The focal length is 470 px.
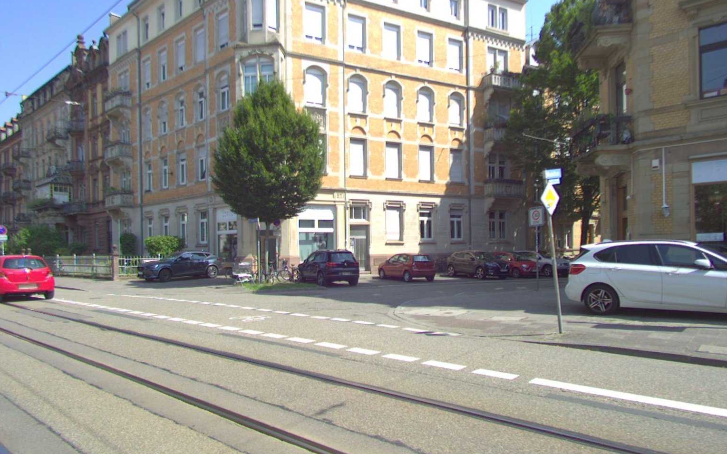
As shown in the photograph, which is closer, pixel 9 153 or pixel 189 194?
pixel 189 194

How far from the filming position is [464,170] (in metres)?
33.6

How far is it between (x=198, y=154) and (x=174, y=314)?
21778 mm

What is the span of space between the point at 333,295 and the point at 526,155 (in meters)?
25.1

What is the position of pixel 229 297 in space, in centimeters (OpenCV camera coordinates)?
(-471, 243, 1653)

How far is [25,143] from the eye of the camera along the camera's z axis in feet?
183

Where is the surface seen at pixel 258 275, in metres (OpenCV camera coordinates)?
(-4.96, 2.27, 22.31)

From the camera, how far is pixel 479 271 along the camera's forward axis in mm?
26599

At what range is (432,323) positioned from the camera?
10.4m

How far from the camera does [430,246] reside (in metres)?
31.9

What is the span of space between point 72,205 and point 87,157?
5.56 metres

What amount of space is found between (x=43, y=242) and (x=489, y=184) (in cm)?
3445

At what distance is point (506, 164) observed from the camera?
117ft

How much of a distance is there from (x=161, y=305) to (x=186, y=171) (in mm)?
20099

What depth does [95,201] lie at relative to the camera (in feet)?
139

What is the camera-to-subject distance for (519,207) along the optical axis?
35291 mm

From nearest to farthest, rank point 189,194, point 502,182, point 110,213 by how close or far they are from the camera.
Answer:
1. point 189,194
2. point 502,182
3. point 110,213

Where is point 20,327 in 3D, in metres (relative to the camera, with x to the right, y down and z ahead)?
(-6.98, 1.98, 9.43)

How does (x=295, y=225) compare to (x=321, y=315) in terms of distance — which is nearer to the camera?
(x=321, y=315)

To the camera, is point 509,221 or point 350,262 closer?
point 350,262

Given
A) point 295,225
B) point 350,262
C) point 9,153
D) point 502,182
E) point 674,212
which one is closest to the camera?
point 674,212

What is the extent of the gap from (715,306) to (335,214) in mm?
21473

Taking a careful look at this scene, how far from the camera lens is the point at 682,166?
13833mm
